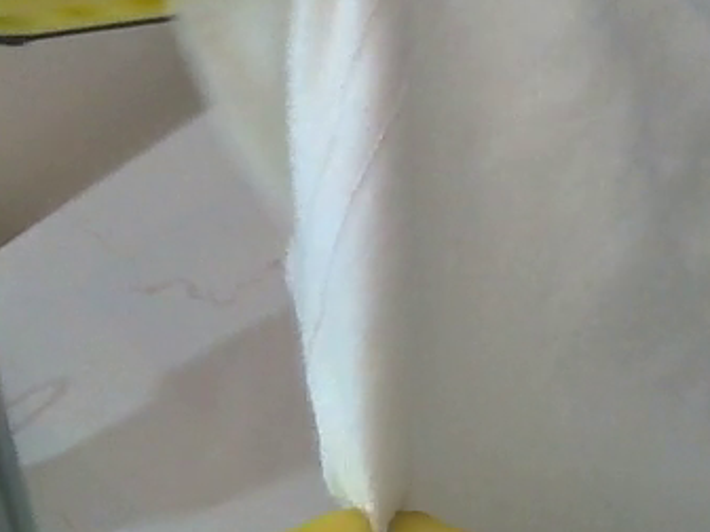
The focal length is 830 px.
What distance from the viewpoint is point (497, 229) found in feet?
0.335

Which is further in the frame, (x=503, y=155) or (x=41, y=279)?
(x=41, y=279)

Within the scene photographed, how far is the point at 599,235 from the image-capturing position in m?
0.106

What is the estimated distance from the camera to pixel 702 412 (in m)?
0.119

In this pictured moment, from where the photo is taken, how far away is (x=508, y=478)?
108mm

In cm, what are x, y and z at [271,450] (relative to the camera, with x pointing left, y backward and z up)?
(4.4, -43.9, -9.7)

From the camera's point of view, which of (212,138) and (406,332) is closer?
(406,332)

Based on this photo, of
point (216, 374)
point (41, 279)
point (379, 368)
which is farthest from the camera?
point (41, 279)

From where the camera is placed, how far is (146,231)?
0.595m

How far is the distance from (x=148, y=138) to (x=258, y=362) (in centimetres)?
32.7

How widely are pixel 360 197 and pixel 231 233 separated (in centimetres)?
48.2

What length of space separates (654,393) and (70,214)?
59.1 cm

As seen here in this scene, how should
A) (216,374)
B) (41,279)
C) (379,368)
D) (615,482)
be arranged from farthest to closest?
(41,279) → (216,374) → (615,482) → (379,368)

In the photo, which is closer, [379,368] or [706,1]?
[379,368]

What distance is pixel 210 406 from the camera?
473 millimetres

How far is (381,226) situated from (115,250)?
53.8cm

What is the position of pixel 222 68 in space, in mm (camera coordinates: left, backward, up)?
(16, -104, 25)

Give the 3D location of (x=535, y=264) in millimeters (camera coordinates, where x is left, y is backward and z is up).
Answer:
(-23, -104, 0)

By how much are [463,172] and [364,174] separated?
0.72 inches

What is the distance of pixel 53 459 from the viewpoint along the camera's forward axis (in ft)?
1.611

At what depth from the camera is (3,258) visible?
638 mm

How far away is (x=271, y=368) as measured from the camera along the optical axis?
1.553 ft

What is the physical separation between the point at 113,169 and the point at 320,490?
0.356 metres
